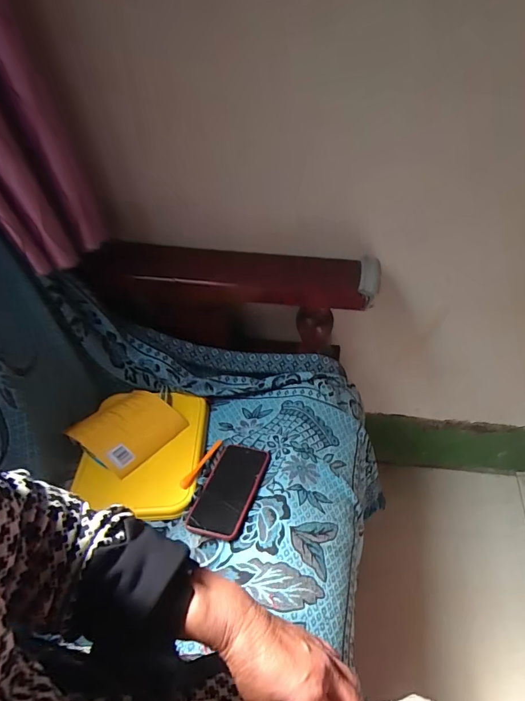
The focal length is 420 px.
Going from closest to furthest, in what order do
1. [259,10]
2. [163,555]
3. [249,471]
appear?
1. [163,555]
2. [259,10]
3. [249,471]

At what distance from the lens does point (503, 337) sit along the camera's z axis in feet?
2.79

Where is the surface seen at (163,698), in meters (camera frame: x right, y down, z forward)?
(-0.087, 0.305, 0.336)

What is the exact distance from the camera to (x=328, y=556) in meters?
0.54

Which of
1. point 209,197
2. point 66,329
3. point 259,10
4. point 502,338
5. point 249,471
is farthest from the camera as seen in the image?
point 209,197

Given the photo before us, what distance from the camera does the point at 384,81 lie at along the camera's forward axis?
610mm

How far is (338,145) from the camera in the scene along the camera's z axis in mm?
799

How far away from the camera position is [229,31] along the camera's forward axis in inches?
20.96

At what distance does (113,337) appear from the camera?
795mm

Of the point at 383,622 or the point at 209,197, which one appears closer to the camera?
the point at 383,622

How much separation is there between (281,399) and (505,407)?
0.58 m

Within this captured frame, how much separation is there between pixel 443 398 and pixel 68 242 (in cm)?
81.6

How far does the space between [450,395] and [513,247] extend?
362 mm

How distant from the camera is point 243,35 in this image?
532mm

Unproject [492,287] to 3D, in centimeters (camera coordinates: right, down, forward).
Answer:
(45.9, -12.0, 81.2)

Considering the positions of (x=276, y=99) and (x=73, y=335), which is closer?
(x=276, y=99)

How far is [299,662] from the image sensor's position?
29.4cm

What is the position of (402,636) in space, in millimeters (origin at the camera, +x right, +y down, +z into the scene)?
(304, 623, 788)

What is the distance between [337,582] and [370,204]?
795mm

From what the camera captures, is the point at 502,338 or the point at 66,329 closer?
the point at 66,329

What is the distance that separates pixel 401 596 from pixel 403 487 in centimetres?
30.5

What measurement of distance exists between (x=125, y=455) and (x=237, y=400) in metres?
0.22

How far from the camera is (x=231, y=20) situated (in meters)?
0.51
